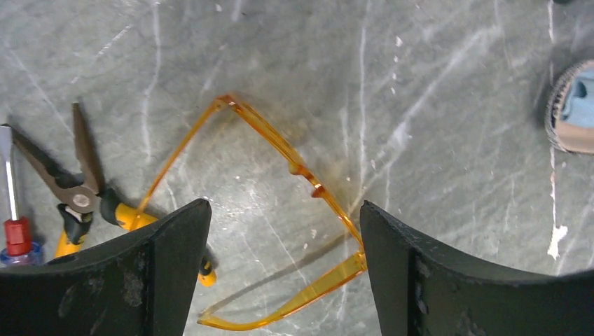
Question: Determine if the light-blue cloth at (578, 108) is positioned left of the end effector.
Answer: Nope

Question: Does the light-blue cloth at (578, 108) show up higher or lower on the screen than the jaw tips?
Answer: Higher

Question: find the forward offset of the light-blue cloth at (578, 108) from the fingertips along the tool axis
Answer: 0.079 m

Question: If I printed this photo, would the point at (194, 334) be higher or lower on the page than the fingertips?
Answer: Lower

